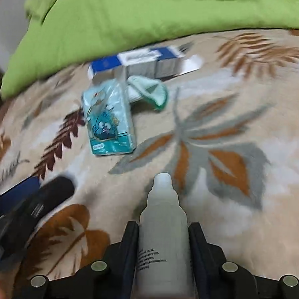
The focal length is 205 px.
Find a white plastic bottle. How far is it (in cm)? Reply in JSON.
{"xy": [162, 207], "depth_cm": 11.5}
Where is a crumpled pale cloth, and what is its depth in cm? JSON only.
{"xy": [150, 91], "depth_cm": 20.8}
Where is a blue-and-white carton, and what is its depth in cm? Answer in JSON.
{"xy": [139, 61], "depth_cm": 20.6}
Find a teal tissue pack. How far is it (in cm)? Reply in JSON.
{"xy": [109, 121], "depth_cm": 19.8}
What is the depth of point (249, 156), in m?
0.16
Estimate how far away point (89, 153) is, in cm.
23.9
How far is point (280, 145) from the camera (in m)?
0.15
